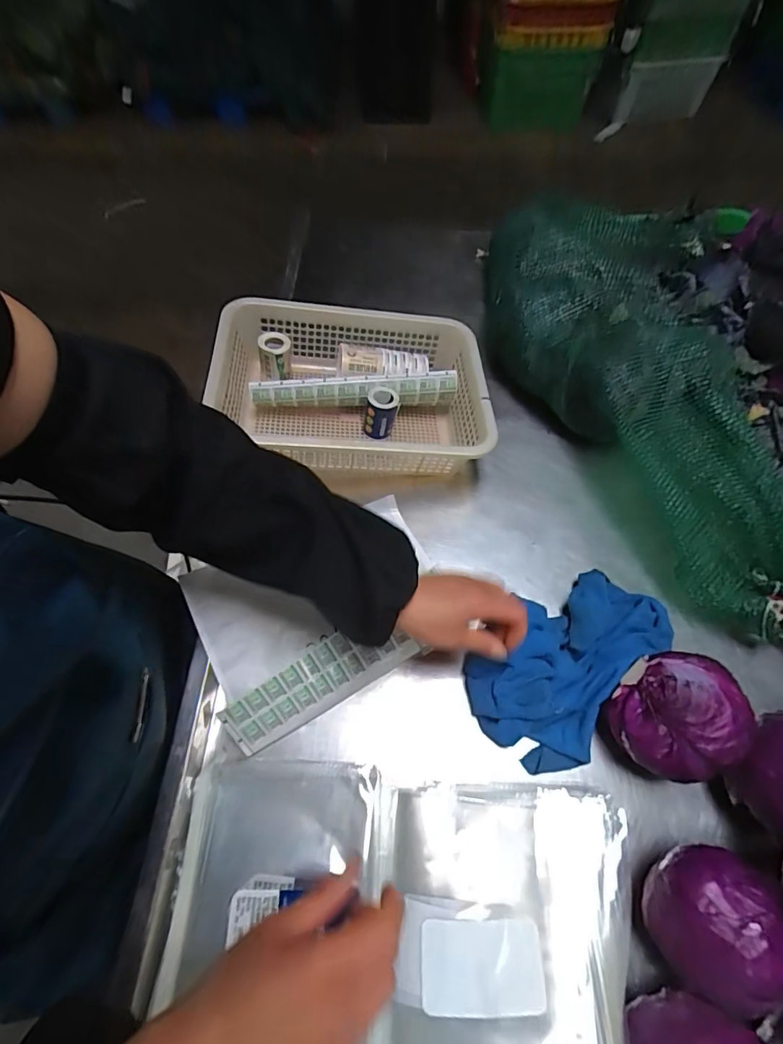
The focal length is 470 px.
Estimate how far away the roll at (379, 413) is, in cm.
67.8
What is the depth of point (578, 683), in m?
0.491
